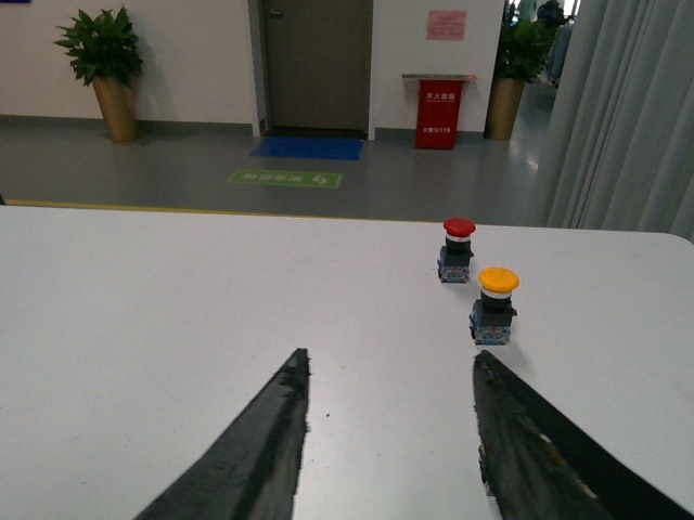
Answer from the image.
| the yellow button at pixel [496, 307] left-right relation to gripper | right |
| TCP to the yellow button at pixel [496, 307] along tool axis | 26.0cm |
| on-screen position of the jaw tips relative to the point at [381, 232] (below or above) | below |
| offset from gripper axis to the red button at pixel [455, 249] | 11.9cm right, 17.1cm down |
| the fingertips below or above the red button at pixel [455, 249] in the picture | below |
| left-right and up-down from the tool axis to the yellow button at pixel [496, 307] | 13.2cm right, 17.1cm down |
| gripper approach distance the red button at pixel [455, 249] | 37.7cm |
